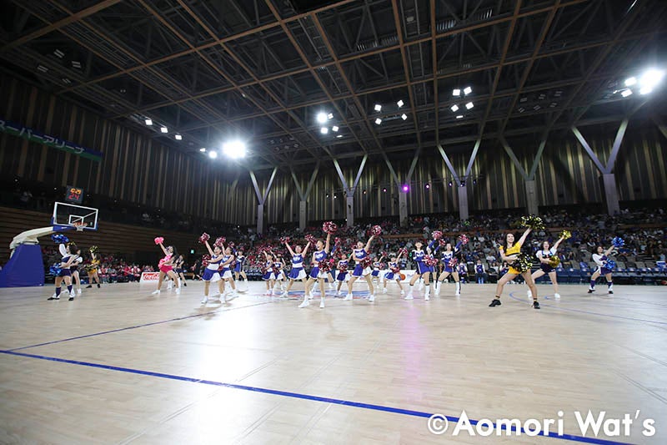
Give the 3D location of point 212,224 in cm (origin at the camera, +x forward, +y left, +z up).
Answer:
(3159, 1332, -18)

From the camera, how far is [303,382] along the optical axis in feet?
7.67

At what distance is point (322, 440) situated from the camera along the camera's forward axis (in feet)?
5.01

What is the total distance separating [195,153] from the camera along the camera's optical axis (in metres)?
30.7

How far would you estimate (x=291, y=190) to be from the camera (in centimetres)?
3569

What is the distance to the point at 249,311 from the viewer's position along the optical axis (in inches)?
257

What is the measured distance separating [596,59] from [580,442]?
2191cm

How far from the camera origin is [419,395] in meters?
2.10

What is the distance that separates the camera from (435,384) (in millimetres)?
2299

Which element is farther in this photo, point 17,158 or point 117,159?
point 117,159

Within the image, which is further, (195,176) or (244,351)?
(195,176)

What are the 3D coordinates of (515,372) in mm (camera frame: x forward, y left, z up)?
(2543, -1610, -1326)

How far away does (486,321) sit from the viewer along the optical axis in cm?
513

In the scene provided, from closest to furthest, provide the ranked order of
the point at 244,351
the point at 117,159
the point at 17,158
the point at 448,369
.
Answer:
the point at 448,369 → the point at 244,351 → the point at 17,158 → the point at 117,159

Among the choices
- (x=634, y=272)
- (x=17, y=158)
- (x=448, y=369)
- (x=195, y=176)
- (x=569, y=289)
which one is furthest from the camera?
(x=195, y=176)

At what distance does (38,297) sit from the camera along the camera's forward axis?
30.2 ft

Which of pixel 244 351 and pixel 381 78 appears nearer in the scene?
pixel 244 351

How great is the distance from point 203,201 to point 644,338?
33.8 m

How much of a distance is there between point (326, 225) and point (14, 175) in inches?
872

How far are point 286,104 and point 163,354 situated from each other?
19624 millimetres

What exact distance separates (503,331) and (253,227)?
3474 centimetres

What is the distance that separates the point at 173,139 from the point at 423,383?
29.8m

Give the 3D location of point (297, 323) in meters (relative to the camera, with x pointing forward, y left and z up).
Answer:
(5.05, 0.64, -1.77)
